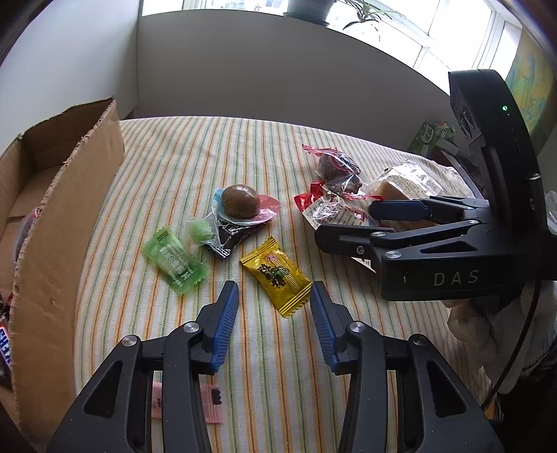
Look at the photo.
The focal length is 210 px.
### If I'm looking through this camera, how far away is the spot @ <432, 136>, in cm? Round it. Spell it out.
sixty-four centimetres

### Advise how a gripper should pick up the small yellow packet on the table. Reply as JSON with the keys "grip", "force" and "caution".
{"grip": "close the fingers on opposite edges of the packet", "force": "light", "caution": "avoid crushing the contents or tearing the wrapper"}

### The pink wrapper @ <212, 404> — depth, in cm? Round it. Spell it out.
eight centimetres

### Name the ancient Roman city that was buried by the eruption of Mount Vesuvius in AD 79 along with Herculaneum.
Pompeii

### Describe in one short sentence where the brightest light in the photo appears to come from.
The brightest light comes from the windows at the top right.

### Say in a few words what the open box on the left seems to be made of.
Brown cardboard

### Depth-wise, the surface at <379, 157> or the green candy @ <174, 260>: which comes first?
the green candy @ <174, 260>

